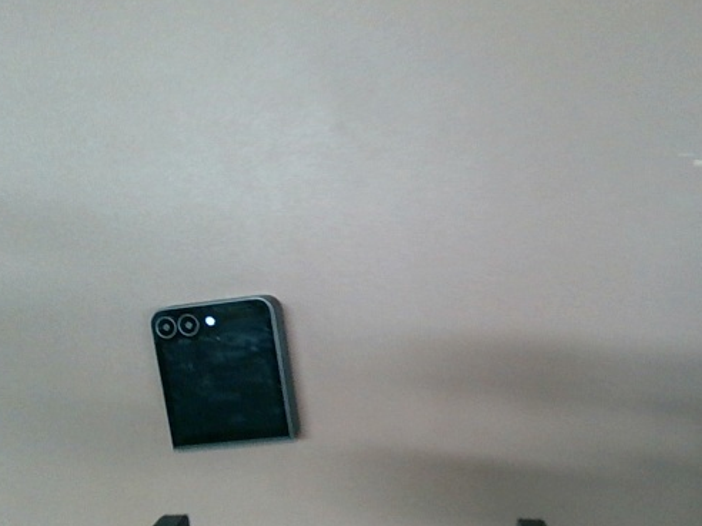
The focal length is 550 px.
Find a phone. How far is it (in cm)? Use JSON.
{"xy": [221, 349], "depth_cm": 31.3}
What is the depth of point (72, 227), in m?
0.320
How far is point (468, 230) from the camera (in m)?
0.298
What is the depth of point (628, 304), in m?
0.295
